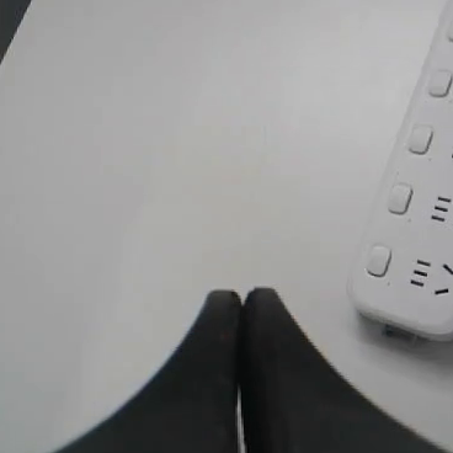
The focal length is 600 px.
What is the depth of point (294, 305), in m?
0.414
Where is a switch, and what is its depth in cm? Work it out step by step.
Pixel: (401, 193)
Edge pixels: (394, 213), (404, 184)
Size in pixels = √((404 - 394)² + (213 - 184)²) = 31 px
Physical size ≈ 2.0 cm
Distance from the camera = focal length · physical size / size in pixels = 600 · 2.0 / 31 = 38.7 cm
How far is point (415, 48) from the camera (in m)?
0.450
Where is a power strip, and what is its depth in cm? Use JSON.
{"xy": [420, 264], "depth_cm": 36.3}
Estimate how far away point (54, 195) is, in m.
0.538
